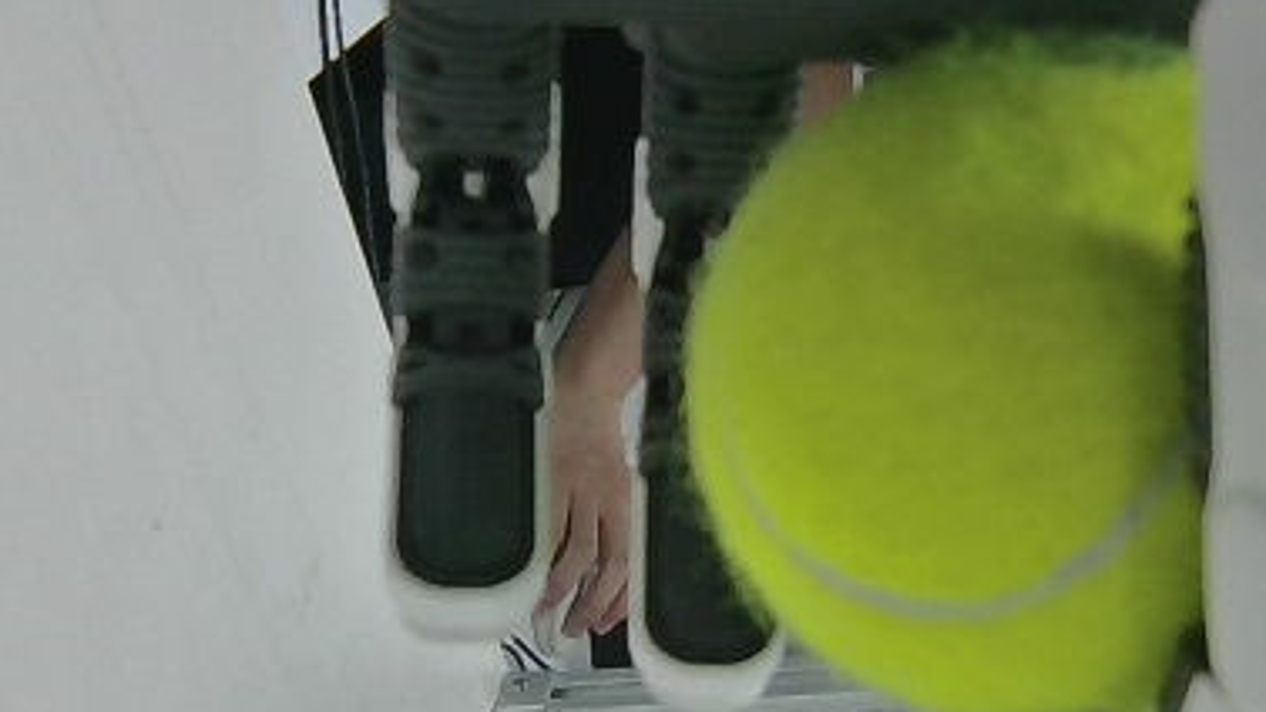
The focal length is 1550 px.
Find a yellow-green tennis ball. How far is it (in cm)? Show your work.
Location: (938, 414)
Edges: (689, 385), (1183, 378)
Size in pixels = √((1183 − 689)² + (385 − 378)²) = 494 px
Real size ≈ 3.6 cm
Depth = focal length × real size / size in pixels = 1550 × 3.6 / 494 = 11.3 cm
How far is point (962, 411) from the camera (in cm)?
10.8
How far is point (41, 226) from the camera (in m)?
0.42
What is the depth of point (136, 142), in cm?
46.4
